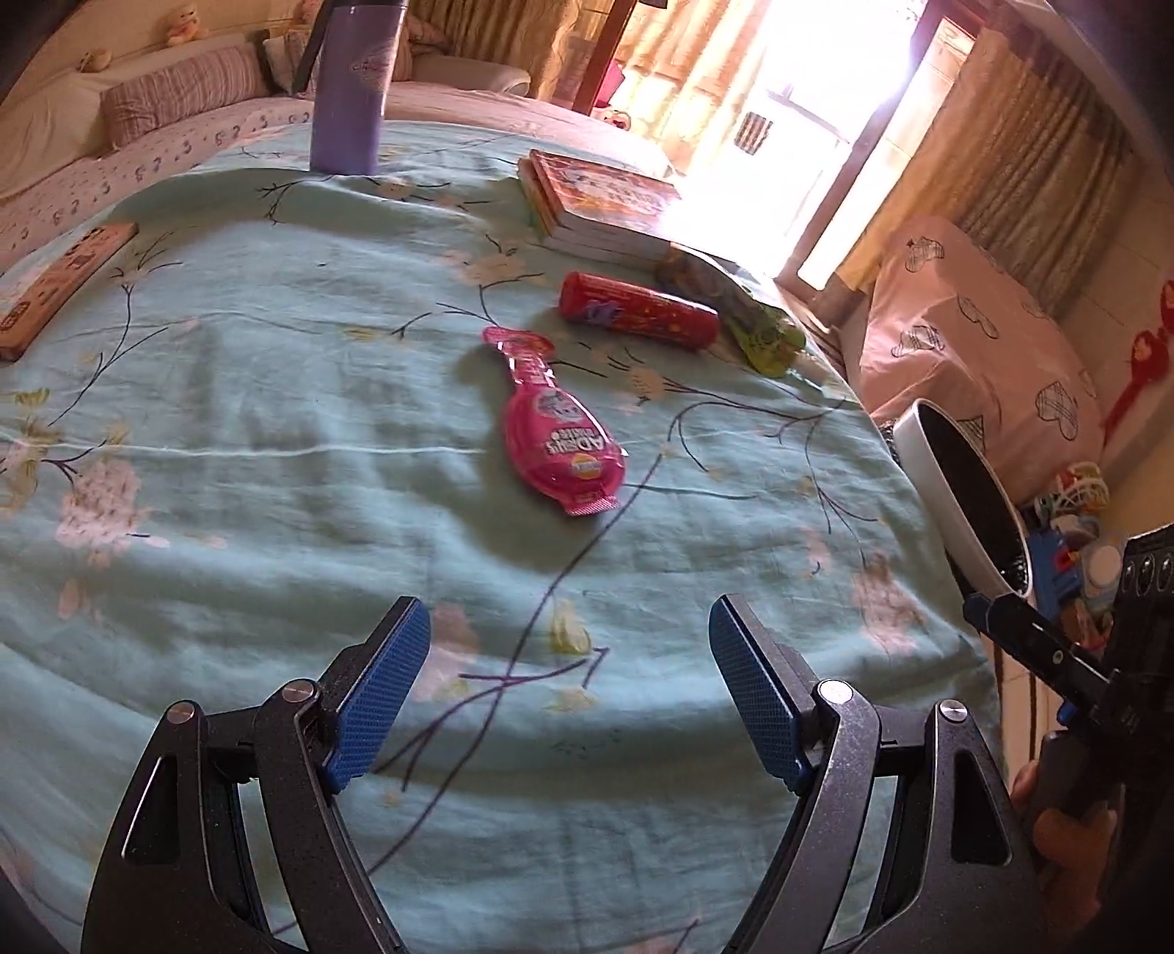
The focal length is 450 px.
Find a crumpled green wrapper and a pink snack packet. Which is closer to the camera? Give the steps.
Crumpled green wrapper: pixel (764, 331), depth ≈ 28.4 cm
Pink snack packet: pixel (562, 434), depth ≈ 17.0 cm
Compare the depths: 17.0 < 28.4
Closer: pink snack packet
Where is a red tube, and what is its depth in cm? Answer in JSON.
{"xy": [637, 310], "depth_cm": 23.0}
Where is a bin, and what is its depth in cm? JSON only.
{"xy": [925, 470], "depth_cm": 24.5}
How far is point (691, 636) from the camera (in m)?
0.150
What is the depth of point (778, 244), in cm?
223.7
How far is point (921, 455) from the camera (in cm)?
25.1
